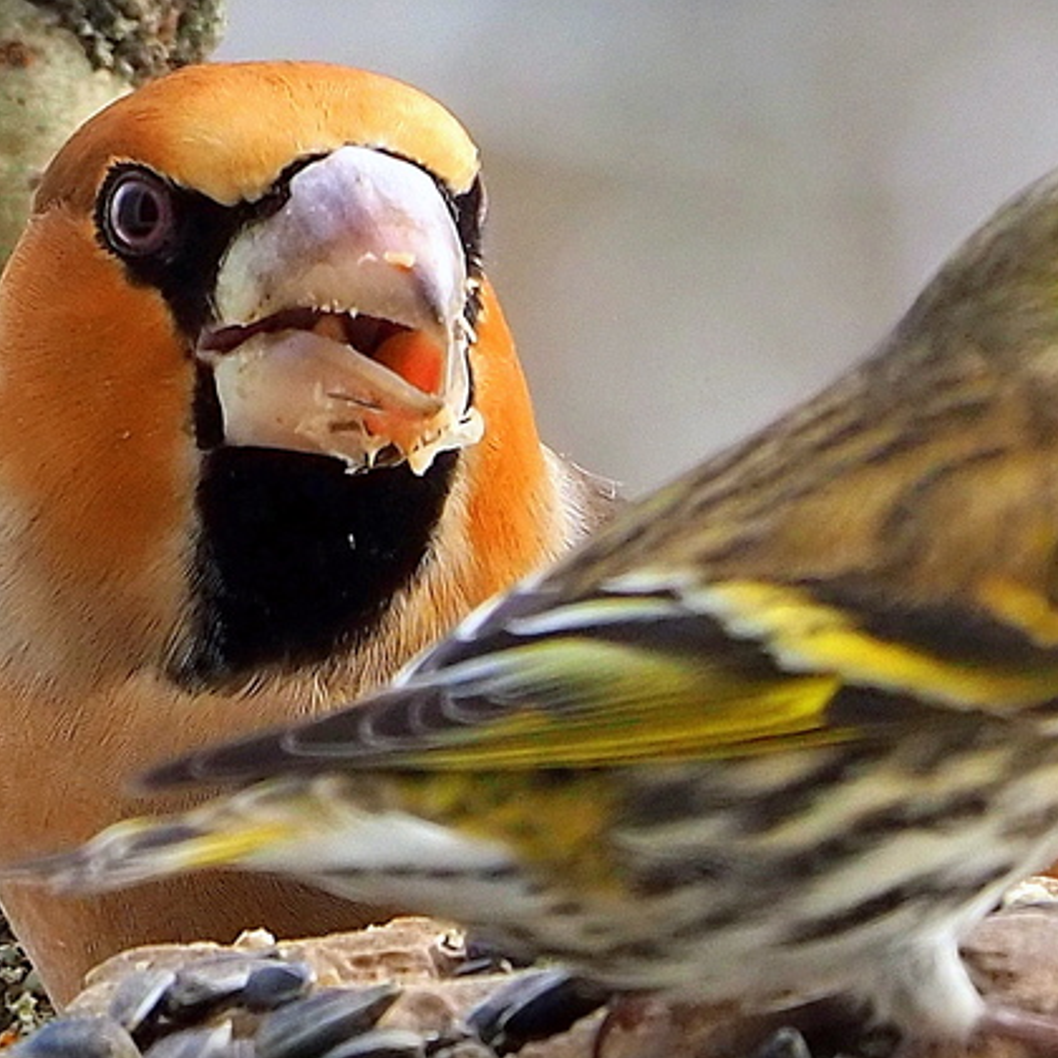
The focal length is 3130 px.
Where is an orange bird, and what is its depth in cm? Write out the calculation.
Pixel: (227, 464)
Edge pixels: (46, 986), (364, 79)
Size in the image = sqrt((364 - 46)**2 + (986 - 79)**2) = 961 px
Real size ~ 9.2 cm
Distance = focal length * real size / size in the image = 3130 * 9.2 / 961 = 30.0 cm
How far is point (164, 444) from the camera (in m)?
0.301
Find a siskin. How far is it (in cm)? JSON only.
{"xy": [837, 631], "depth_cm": 22.8}
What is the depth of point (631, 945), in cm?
22.7
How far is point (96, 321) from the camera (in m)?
0.309
